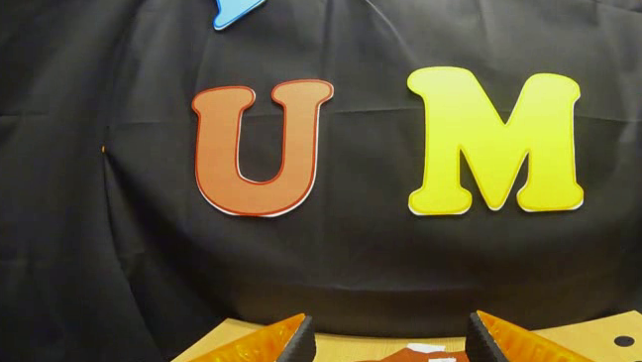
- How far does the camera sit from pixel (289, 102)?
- It's roughly 56.9 cm from the lens.
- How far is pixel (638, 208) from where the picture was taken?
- Estimated at 37.0 cm.
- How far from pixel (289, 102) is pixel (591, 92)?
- approx 56.9 cm
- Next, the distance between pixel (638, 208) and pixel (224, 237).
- About 81.8 cm apart.
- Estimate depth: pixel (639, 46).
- Roughly 34.5 cm.
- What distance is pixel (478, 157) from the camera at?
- Pixel (478, 157) sits about 45.8 cm away.
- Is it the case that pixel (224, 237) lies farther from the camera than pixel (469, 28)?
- Yes.
